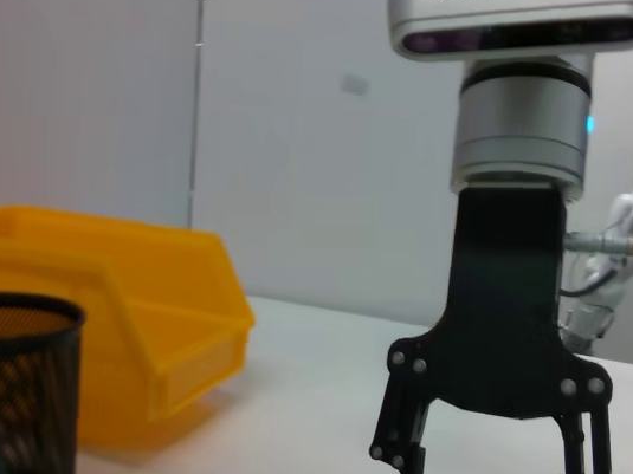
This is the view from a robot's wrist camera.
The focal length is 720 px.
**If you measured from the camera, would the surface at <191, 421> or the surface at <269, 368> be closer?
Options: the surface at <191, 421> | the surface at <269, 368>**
the surface at <191, 421>

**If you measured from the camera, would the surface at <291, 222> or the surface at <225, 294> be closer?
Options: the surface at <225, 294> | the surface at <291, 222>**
the surface at <225, 294>

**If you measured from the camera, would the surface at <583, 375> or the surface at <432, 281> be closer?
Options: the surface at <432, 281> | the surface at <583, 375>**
the surface at <583, 375>

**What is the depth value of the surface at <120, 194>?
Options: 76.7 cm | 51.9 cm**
76.7 cm

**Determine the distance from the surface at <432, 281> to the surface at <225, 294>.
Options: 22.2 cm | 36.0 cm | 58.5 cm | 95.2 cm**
36.0 cm

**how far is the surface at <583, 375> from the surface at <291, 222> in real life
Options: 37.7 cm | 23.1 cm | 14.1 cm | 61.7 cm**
61.7 cm

